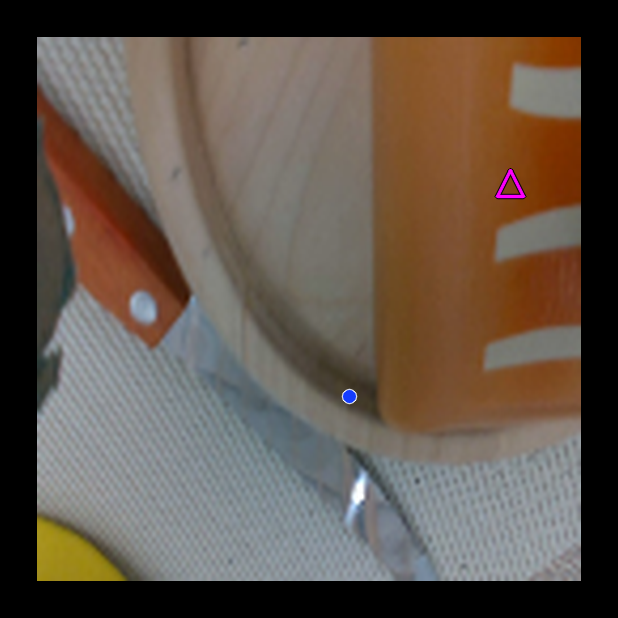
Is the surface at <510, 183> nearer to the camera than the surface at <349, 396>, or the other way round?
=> The surface at <510, 183>.
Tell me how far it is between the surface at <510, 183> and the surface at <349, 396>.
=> About 4.7cm.
